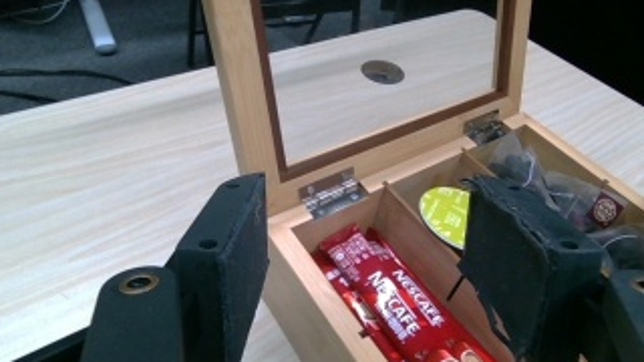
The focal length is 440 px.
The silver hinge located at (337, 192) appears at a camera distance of ten inches.
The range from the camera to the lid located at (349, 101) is ten inches.
